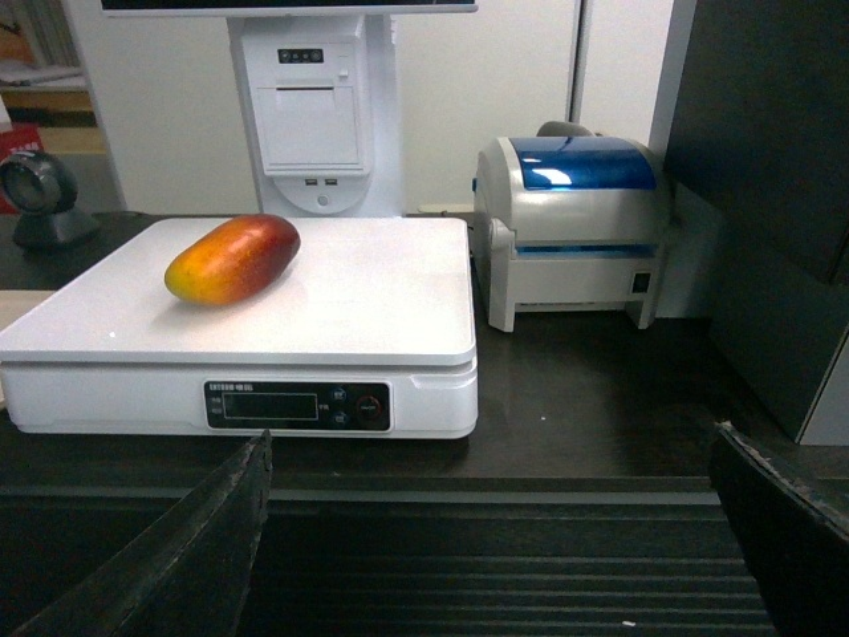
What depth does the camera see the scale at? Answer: 451 millimeters.
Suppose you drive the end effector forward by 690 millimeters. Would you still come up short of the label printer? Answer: No.
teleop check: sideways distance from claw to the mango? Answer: 164 millimeters left.
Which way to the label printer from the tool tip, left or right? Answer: Right.
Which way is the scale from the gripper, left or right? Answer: Left.
